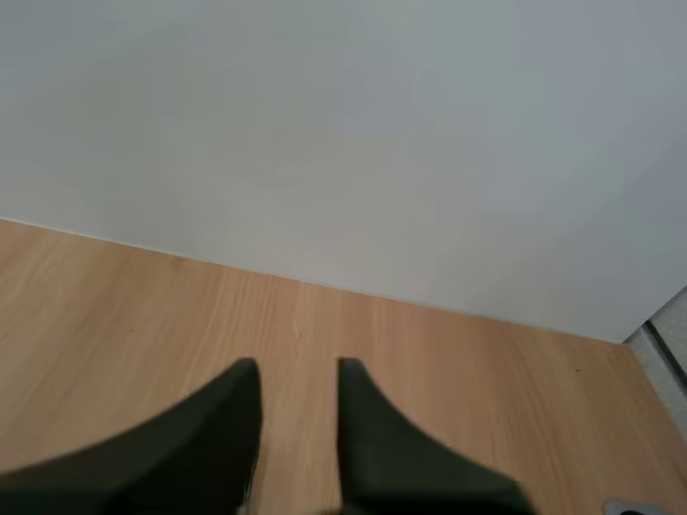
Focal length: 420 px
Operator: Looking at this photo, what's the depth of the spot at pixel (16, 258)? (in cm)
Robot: 39.2cm.
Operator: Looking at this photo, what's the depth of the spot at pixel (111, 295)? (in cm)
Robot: 38.7cm.
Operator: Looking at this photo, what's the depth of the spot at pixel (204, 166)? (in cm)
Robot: 37.1cm.
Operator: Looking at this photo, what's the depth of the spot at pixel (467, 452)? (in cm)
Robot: 35.9cm.
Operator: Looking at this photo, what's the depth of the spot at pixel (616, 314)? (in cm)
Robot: 47.9cm.
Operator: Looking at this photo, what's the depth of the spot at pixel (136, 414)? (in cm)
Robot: 31.7cm.
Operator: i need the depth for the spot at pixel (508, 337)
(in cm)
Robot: 47.2cm.
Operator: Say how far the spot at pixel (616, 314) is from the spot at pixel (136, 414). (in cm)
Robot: 50.5cm.
